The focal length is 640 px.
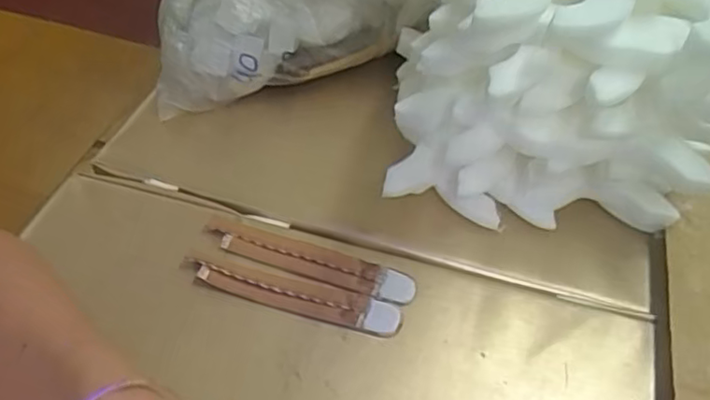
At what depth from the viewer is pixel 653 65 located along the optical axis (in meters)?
0.397

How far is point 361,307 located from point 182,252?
5.23 inches

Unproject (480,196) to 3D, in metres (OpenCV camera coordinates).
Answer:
(0.094, -0.002, 0.477)

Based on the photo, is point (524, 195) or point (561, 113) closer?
point (561, 113)

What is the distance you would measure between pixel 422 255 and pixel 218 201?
161 mm

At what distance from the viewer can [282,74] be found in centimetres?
55.7

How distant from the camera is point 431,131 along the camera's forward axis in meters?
0.453

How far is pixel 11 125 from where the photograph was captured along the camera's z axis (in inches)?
62.61

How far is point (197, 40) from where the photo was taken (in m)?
0.526

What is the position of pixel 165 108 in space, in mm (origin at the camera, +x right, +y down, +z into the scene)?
(-163, -78, 550)

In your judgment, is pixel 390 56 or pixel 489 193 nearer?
pixel 489 193

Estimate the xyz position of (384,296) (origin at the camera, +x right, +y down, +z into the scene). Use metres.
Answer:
(0.020, 0.065, 0.432)

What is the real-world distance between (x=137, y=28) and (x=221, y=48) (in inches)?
62.11

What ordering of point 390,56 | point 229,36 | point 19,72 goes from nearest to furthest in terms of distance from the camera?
point 229,36
point 390,56
point 19,72

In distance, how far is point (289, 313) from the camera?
423 millimetres

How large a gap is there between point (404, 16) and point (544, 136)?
197mm

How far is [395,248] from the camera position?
0.476 metres

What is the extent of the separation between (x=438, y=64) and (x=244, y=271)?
195 millimetres

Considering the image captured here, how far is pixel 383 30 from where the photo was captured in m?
0.568

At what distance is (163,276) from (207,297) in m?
0.038

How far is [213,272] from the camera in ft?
1.424

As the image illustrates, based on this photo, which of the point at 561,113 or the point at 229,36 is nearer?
the point at 561,113

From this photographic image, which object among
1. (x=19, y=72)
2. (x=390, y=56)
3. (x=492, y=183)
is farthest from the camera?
(x=19, y=72)
